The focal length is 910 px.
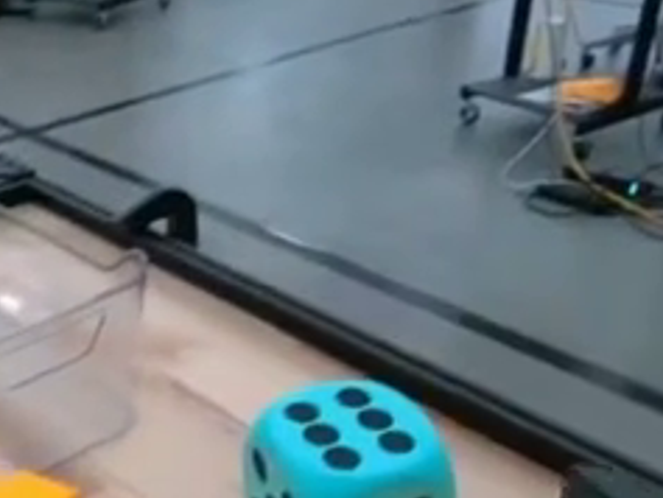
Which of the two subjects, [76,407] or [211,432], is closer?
[76,407]

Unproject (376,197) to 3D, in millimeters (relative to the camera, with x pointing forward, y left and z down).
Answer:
(3320, -145, -176)

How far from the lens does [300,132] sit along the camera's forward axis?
3884 mm

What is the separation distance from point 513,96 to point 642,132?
0.53 m

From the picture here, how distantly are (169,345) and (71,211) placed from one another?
0.23 meters

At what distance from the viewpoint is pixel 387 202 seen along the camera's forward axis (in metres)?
3.30

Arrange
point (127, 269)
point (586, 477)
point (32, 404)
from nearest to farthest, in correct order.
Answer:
point (586, 477) → point (32, 404) → point (127, 269)

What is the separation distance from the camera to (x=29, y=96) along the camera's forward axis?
166.58 inches

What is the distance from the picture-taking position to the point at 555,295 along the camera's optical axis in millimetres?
2750

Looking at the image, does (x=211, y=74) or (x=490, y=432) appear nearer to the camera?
(x=490, y=432)

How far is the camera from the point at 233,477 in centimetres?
51.9

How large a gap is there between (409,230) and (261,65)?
197.3cm

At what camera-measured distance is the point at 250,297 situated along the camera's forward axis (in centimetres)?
68.9

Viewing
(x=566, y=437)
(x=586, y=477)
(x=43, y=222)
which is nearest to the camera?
(x=586, y=477)

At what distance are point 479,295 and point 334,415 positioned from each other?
7.605 feet

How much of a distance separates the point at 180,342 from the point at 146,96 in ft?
12.46

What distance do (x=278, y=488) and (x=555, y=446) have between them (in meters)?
0.20

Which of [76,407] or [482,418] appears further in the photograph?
[482,418]

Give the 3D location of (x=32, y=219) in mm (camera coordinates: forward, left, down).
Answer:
(808, 273, -28)

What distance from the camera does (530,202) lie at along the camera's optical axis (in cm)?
334.2

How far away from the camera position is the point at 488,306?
267.4cm

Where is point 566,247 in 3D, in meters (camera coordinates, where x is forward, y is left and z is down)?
(3.038, -0.726, 0.005)

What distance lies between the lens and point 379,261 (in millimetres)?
2891
